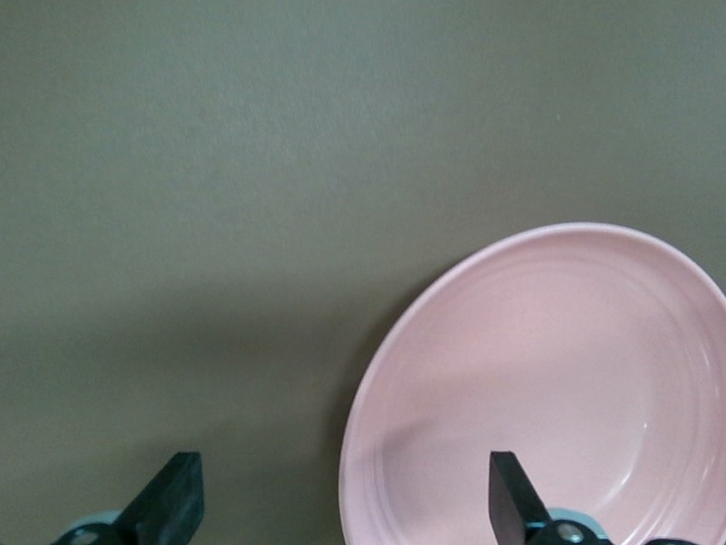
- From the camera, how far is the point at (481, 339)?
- Roughly 0.21 m.
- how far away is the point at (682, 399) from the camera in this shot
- Roughly 0.23 m.
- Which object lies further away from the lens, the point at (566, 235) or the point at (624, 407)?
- The point at (624, 407).
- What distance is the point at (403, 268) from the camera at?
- Roughly 0.20 m.
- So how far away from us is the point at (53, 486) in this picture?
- Roughly 0.18 m.
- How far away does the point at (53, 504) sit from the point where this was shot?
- Roughly 0.18 m.
